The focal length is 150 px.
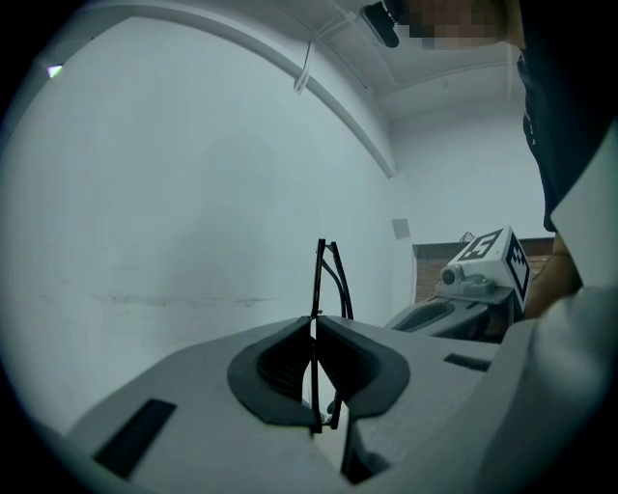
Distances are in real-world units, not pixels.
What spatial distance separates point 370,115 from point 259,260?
162.5cm

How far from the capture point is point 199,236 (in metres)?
0.311

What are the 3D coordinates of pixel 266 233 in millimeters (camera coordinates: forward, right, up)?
(441, -131, 40)

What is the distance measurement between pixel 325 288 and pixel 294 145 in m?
0.616

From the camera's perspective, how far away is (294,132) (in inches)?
20.54

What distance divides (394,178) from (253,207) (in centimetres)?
156.0

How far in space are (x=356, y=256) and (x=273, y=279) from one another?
1.690ft

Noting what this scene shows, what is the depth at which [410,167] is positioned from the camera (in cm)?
134.4

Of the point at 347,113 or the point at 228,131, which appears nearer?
the point at 228,131

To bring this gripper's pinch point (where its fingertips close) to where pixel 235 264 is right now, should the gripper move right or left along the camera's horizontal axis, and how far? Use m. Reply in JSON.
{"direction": "left", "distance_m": 0.211}

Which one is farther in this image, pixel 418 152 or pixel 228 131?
pixel 418 152

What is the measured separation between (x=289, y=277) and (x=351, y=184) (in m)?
0.638

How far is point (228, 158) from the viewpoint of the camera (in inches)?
13.95

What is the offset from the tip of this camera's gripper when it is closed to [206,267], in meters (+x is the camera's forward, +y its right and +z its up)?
(0.211, -0.267, -0.002)

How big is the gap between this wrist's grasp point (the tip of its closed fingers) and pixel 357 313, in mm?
815

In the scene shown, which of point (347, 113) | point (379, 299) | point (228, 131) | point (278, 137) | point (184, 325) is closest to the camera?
point (184, 325)

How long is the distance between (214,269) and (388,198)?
4.899 feet

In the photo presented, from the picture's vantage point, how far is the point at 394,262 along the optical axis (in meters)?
1.310

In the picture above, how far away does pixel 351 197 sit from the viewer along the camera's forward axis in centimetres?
79.6

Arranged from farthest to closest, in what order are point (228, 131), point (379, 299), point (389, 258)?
1. point (389, 258)
2. point (379, 299)
3. point (228, 131)

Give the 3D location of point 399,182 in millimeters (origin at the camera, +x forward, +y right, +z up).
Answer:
(1339, 956, 671)

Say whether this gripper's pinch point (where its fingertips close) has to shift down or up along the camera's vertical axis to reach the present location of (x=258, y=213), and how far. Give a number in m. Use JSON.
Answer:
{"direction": "up", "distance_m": 0.151}

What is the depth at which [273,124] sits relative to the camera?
0.454 metres

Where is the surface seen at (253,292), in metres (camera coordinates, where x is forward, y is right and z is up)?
(0.403, -0.164, -0.139)

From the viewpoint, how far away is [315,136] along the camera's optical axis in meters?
0.610

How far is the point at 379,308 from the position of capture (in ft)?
3.404

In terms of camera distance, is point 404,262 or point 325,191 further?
point 404,262
